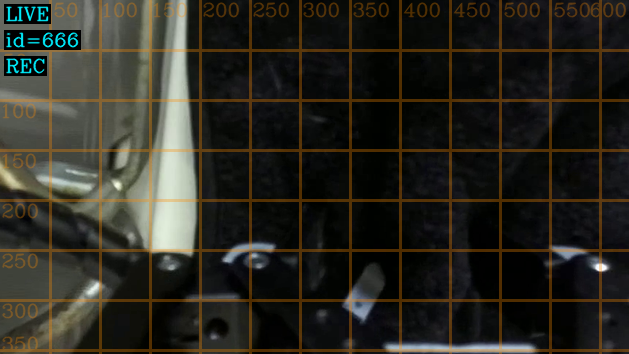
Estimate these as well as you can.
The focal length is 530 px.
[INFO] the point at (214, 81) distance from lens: 13.9 cm
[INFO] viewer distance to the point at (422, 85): 13.6 cm
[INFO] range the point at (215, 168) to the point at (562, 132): 9.4 cm
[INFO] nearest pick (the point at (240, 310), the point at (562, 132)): the point at (240, 310)
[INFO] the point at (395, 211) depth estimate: 14.6 cm
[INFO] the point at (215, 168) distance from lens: 14.6 cm
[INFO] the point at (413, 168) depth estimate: 14.2 cm
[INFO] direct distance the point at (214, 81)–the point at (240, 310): 6.2 cm
